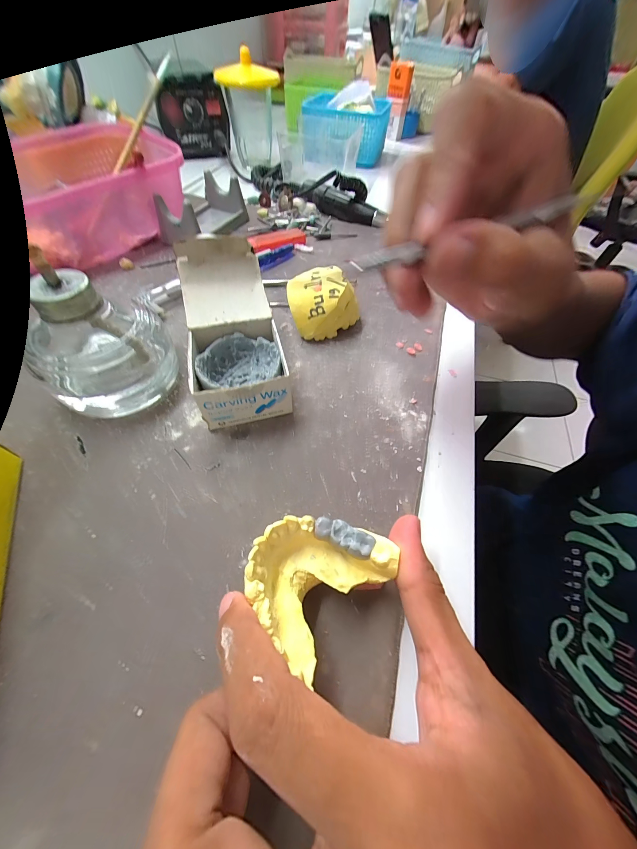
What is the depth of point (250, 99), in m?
0.40
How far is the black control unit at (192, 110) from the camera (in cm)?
44.2
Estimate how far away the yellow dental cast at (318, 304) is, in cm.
22.8
